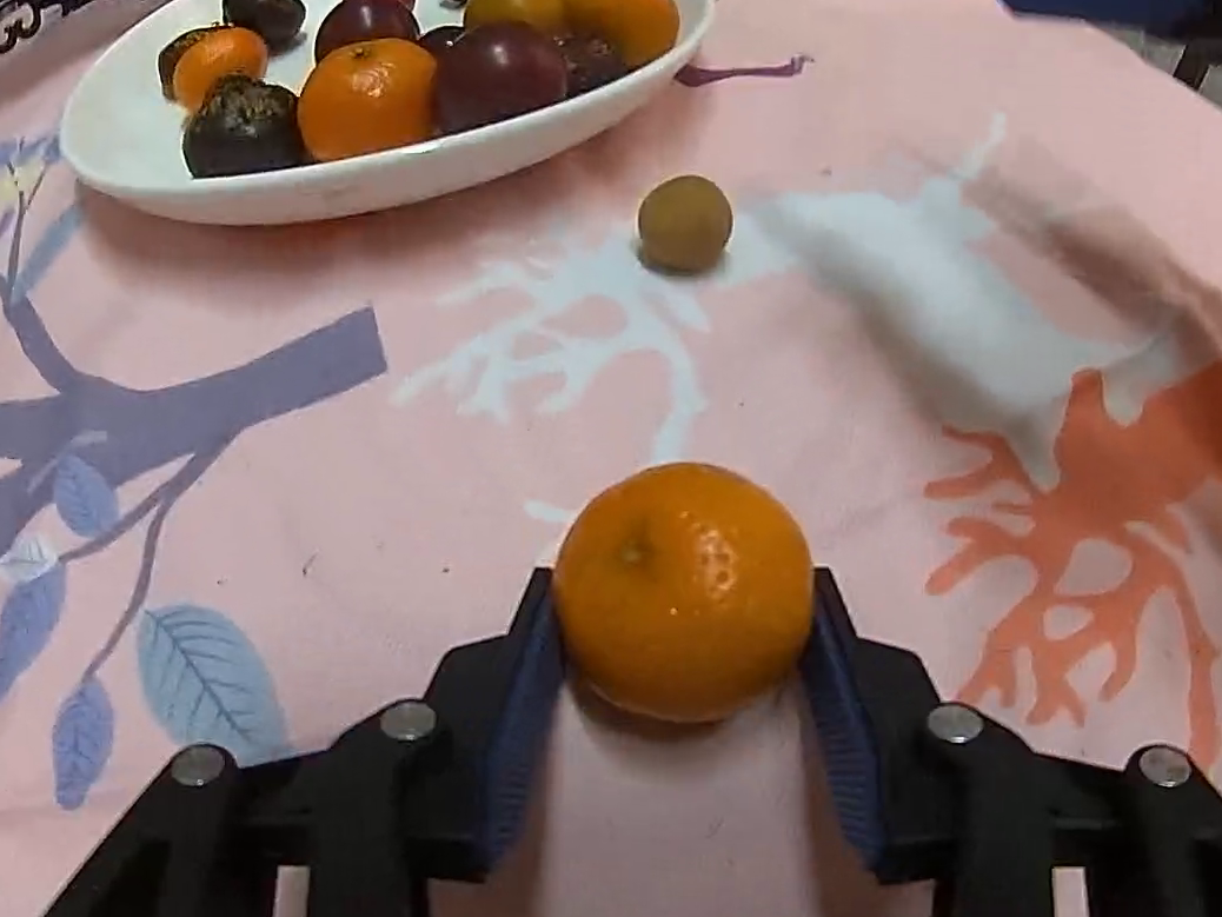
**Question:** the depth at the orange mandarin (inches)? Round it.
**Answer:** 4 in or so.

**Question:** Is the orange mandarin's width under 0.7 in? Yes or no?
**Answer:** no

